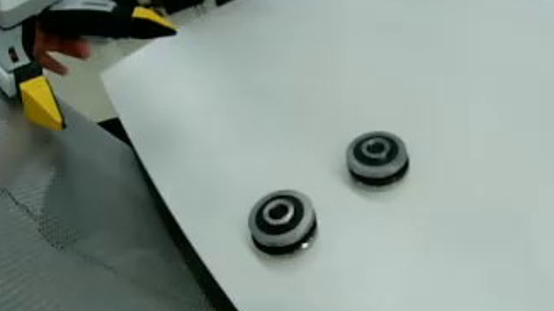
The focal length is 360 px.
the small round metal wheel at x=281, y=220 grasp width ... 3.9 cm
